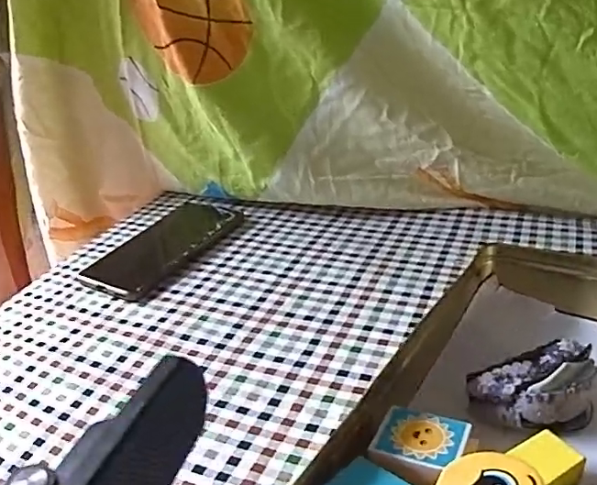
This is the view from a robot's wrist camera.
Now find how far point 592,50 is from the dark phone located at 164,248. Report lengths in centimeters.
approximately 39.1 centimeters
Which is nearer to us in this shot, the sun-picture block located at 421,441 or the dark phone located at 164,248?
the sun-picture block
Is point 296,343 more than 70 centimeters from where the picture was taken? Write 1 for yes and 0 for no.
0
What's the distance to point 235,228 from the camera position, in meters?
approximately 0.517 meters
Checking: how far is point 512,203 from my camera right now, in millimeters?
approximately 492 millimeters
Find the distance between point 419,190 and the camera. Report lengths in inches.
approximately 20.0 inches
